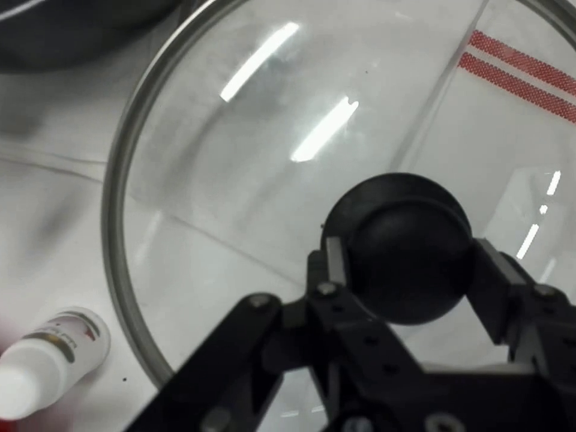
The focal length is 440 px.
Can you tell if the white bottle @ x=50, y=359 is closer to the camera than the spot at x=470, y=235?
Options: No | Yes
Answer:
No
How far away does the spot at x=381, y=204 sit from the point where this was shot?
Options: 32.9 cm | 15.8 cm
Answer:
15.8 cm
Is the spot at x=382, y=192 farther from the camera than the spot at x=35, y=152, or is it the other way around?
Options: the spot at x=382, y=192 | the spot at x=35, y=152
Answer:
the spot at x=35, y=152
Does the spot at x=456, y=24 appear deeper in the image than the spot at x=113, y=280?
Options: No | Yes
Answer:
Yes
